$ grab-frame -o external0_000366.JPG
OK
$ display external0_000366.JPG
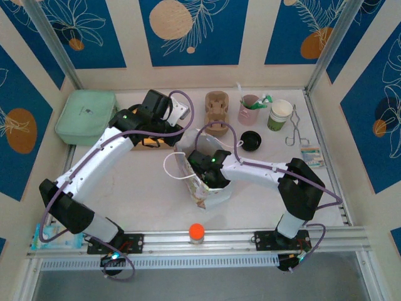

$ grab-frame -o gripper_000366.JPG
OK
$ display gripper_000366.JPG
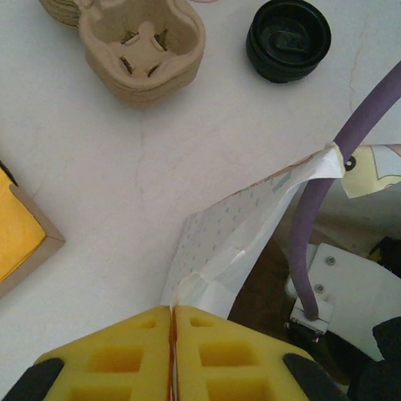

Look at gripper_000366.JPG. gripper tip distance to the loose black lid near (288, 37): 39 cm.
